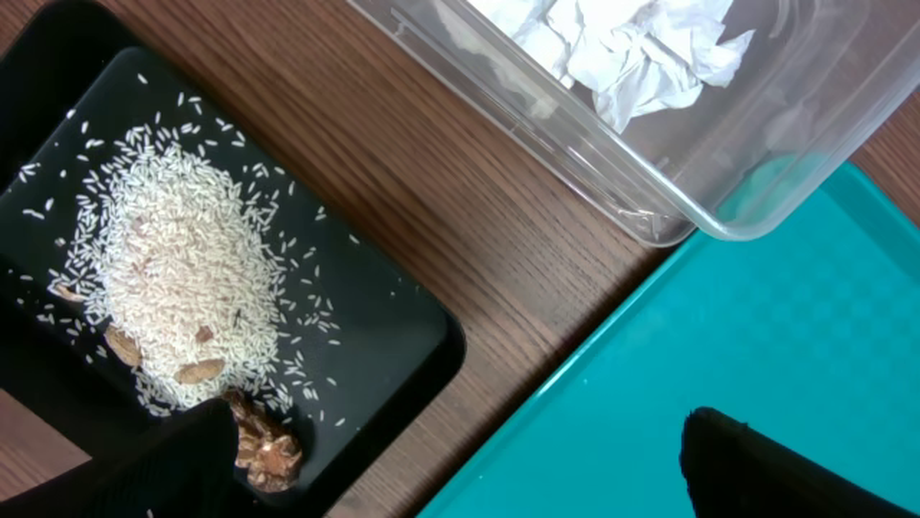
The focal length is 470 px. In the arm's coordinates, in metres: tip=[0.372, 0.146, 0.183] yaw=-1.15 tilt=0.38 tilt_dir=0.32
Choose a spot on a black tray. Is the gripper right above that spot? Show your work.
Black tray: at (75, 62)
Going straight down, the gripper lands at: (447, 291)
Gap right in the picture ≈ -0.203 m
Gap up in the picture ≈ 0.126 m
Picture right, in the arm's axes = (cos(yaw), sin(yaw)) = (cos(-1.15), sin(-1.15)) = (0.408, -0.913)
Picture up, in the arm's axes = (-sin(yaw), cos(yaw)) = (0.913, 0.408)
Move = gap right * picture right + gap up * picture up = -0.203 * (0.408, -0.913) + 0.126 * (0.913, 0.408) = (0.032, 0.237) m
New position = tip + move = (0.372, 0.146) + (0.032, 0.237) = (0.404, 0.383) m
Distance to move = sqrt(0.032^2 + 0.237^2) = 0.239 m
Lined up (within 0.02 m)? 0.239 >= 0.02, so no
